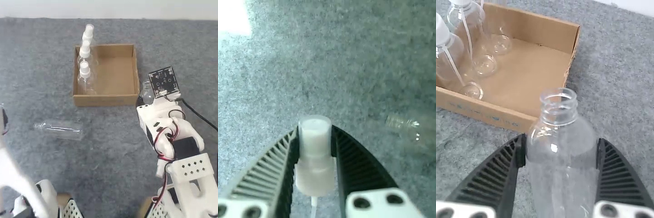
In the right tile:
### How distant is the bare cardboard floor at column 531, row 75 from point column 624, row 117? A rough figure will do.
~16 cm

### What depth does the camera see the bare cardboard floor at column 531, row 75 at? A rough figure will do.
~33 cm

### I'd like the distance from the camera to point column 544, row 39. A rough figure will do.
~35 cm

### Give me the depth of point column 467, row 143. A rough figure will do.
~27 cm

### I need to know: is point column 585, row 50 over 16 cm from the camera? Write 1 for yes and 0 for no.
1

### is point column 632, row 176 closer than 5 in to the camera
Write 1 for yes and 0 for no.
1

